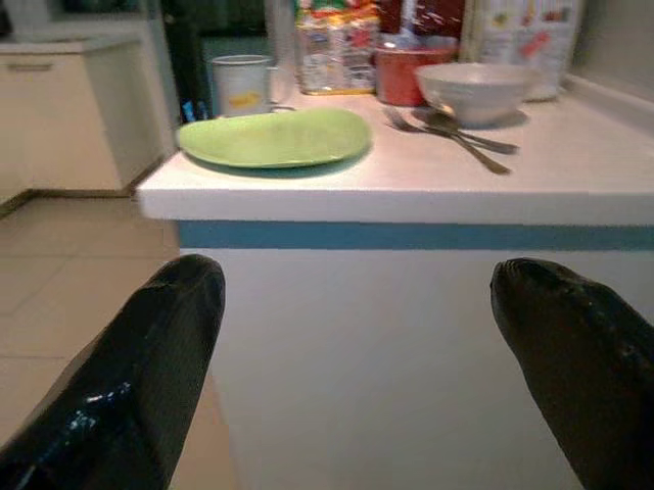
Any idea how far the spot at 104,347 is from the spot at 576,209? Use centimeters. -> 40.1
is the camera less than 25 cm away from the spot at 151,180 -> No
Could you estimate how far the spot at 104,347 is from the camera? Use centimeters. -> 6.2
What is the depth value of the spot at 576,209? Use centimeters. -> 36.6
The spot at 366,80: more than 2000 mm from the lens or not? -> No
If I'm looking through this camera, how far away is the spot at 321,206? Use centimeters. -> 38.4
